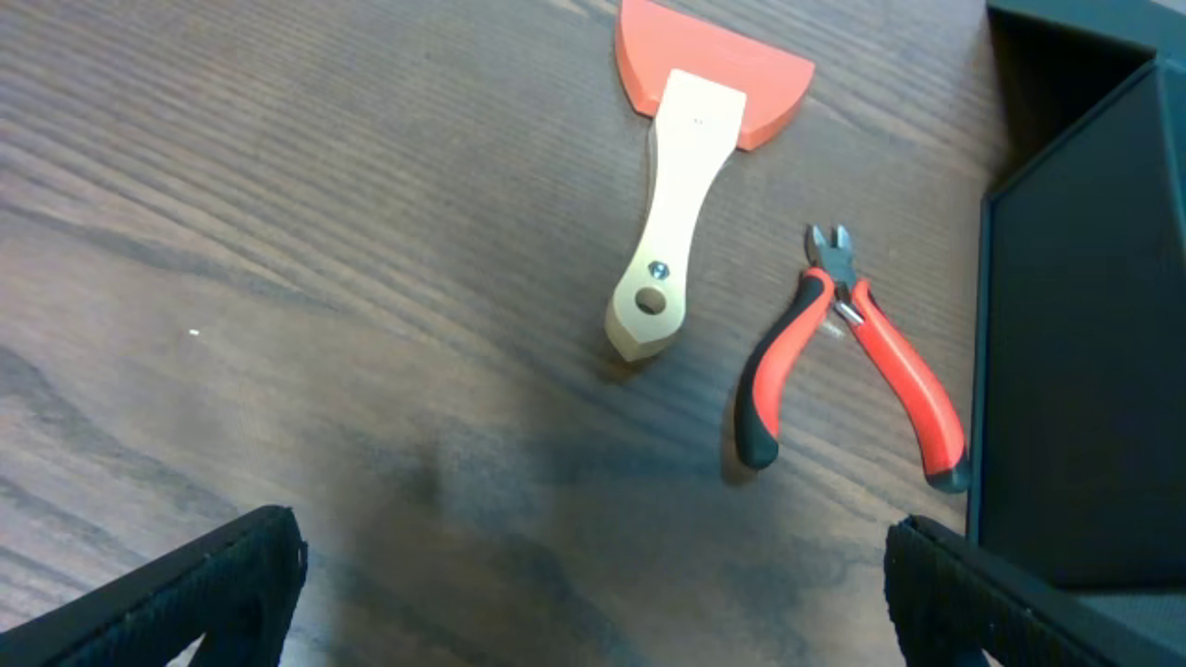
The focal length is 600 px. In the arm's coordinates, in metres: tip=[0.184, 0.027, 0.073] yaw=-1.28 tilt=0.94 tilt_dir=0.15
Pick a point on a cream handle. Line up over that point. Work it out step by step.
Cream handle: at (701, 108)
Going straight down, the gripper lands at: (537, 590)
Error right in the picture ≈ 0.053 m
Error up in the picture ≈ 0.178 m
Picture right, in the arm's axes = (cos(yaw), sin(yaw)) = (cos(-1.28), sin(-1.28)) = (0.287, -0.958)
Picture up, in the arm's axes = (-sin(yaw), cos(yaw)) = (0.958, 0.287)
Move = error right · picture right + error up · picture up = 0.053 · (0.287, -0.958) + 0.178 · (0.958, 0.287) = (0.186, 0.000) m
Goal = tip + move = (0.184, 0.027) + (0.186, 0.000) = (0.370, 0.027) m
Length of the move = √(0.186² + 0.000²) = 0.186 m
Lined up before the move (within 0.02 m)? 0.186 ≥ 0.02, so no
